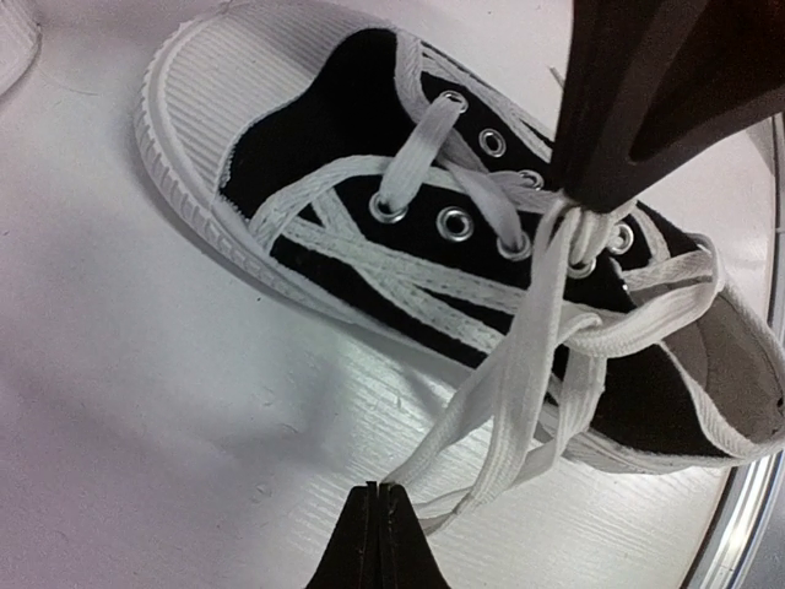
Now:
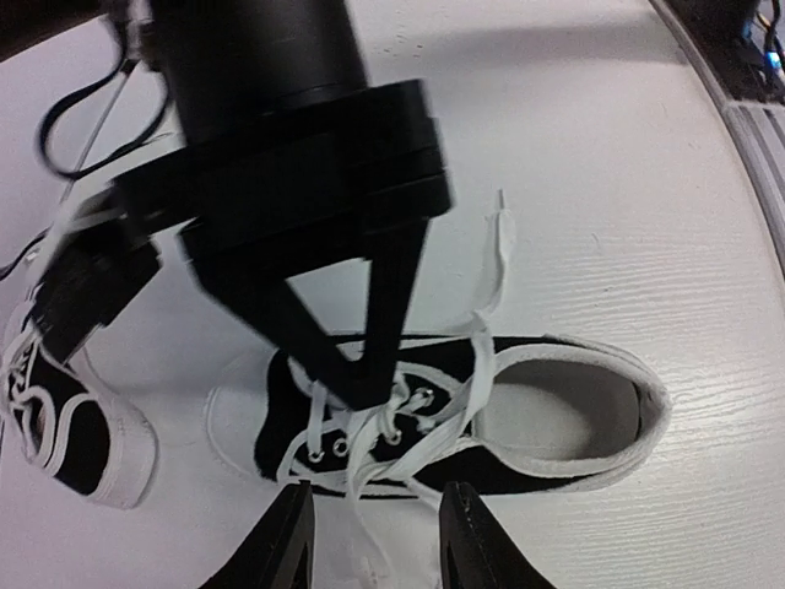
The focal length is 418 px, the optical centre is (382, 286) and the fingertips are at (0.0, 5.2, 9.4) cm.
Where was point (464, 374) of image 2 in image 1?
[674, 248]
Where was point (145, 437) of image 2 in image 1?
[23, 39]
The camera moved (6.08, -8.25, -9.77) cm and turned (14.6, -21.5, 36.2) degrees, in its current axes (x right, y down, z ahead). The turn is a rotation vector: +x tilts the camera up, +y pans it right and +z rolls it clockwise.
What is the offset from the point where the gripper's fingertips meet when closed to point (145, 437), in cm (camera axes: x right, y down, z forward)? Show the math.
Same point in image 1: (23, 39)
Lens distortion: too large to triangulate
Estimated depth ≈ 24.5 cm
Right of the camera ≈ -16.4 cm
Down from the camera ≈ 10.4 cm
From the fingertips = (right, down, depth) − fingertips = (-16.4, 10.4, 24.5) − (0.0, 5.2, 9.4) = (-16.4, 5.2, 15.1) cm
Is that point where the fingertips would close? no
